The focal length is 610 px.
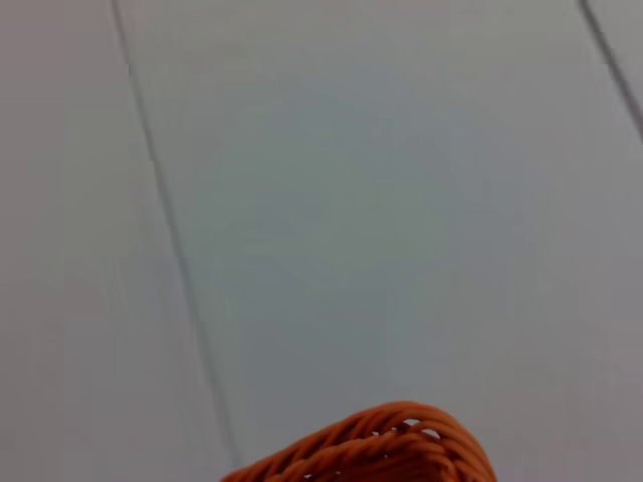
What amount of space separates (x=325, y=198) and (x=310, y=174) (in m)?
0.020

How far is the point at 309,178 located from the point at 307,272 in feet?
0.220

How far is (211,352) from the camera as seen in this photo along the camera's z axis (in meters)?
0.366

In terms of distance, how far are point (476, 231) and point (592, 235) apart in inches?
3.00

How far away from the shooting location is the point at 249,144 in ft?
1.370

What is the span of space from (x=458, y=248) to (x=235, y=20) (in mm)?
230

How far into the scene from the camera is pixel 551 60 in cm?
42.5

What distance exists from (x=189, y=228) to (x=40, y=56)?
0.572 feet

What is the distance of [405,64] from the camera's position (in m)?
0.429

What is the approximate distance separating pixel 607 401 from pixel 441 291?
0.113 m

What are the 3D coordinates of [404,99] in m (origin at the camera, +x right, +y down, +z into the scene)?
(0.052, -0.098, 0.420)

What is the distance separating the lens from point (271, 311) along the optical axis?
15.07 inches

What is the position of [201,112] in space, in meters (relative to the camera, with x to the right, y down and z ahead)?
(-0.089, -0.091, 0.427)

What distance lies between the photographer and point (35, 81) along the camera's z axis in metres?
0.432

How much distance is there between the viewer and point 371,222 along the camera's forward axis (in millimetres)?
398

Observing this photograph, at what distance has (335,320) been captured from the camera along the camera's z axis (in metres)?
0.374

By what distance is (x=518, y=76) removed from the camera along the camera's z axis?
1.415ft

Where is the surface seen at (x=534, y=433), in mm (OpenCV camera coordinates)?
(118, 109, 351)
